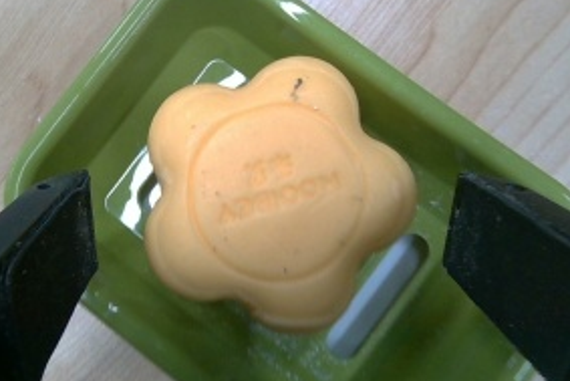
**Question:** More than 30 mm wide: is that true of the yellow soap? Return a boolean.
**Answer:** True

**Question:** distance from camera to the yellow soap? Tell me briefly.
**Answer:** From the viewpoint of this photo, the yellow soap is 93 mm away.

